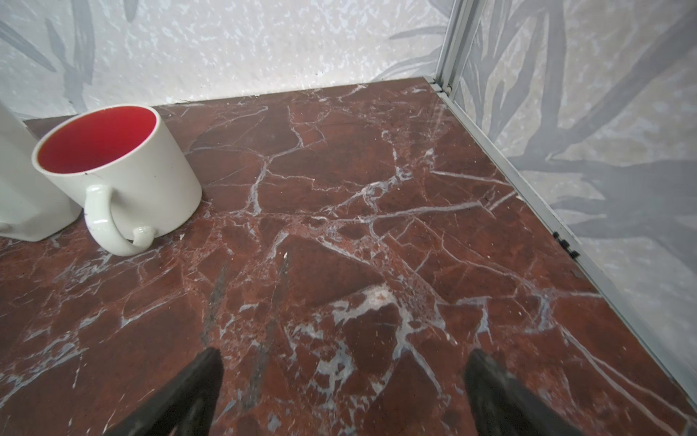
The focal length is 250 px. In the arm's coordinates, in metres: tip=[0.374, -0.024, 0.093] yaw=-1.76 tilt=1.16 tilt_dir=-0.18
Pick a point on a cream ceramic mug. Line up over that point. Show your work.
Cream ceramic mug: at (141, 206)
Going straight down, the gripper lands at: (340, 391)
Offset right in the picture ≈ -0.156 m
Offset up in the picture ≈ 0.114 m
Picture right, in the arm's axes = (cos(yaw), sin(yaw)) = (cos(-1.76), sin(-1.76)) = (-0.188, -0.982)
Picture up, in the arm's axes = (-sin(yaw), cos(yaw)) = (0.982, -0.188)
Move = offset right × picture right + offset up × picture up = -0.156 × (-0.188, -0.982) + 0.114 × (0.982, -0.188) = (0.141, 0.132) m
New position = tip + move = (0.374, -0.024) + (0.141, 0.132) = (0.515, 0.108) m
Length of the move = √(0.141² + 0.132²) = 0.193 m
Already lined up (within 0.02 m)? 0.193 ≥ 0.02, so no
